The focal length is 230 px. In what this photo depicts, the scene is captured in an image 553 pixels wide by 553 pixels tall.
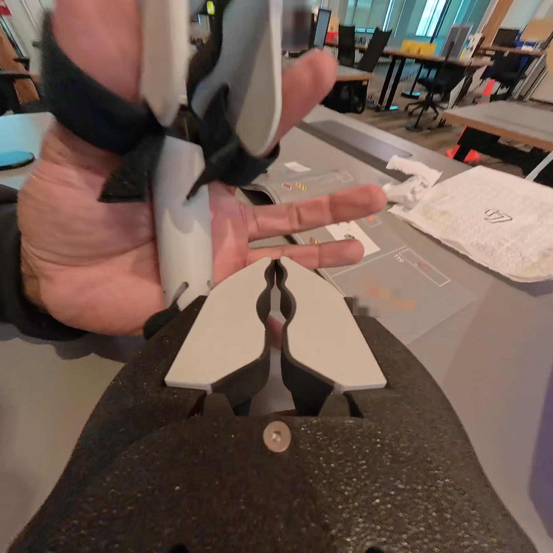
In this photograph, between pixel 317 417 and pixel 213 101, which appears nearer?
pixel 317 417

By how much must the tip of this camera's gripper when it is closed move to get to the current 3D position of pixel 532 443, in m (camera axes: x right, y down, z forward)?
(0.169, 0.119, 0.009)

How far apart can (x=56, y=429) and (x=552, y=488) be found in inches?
11.84

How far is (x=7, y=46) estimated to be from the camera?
1748 mm

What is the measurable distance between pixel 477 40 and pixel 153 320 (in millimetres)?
4960

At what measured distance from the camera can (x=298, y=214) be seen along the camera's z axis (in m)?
0.147

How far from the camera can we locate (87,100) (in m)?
0.073

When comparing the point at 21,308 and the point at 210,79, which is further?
the point at 21,308

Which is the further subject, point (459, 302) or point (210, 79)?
point (459, 302)

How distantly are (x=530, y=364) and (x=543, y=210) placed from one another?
21.8cm

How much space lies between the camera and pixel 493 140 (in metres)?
1.250

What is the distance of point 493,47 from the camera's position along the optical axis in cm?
375.3

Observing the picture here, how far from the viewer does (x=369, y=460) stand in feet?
0.153

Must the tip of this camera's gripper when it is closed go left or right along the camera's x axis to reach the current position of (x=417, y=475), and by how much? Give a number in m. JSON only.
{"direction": "right", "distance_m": 0.027}

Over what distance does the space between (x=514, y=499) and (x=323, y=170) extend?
1.382ft

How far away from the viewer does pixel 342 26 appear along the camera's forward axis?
3.578 metres

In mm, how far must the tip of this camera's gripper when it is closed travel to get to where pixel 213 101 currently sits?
84

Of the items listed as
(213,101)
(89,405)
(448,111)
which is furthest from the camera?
(448,111)

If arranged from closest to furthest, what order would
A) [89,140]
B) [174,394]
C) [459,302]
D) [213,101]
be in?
1. [174,394]
2. [89,140]
3. [213,101]
4. [459,302]

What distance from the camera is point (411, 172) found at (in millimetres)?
347

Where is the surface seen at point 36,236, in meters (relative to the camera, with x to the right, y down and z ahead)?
(-0.101, -0.017, 0.097)

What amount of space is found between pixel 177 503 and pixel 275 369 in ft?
0.454

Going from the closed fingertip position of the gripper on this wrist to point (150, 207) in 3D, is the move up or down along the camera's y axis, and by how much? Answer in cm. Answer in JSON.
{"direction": "up", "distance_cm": 2.3}

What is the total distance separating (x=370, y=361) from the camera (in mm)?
70

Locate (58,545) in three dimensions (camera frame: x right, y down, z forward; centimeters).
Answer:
(-3.4, 4.3, 3.7)

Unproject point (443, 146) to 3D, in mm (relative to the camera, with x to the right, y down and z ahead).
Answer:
(2192, -1709, 3042)
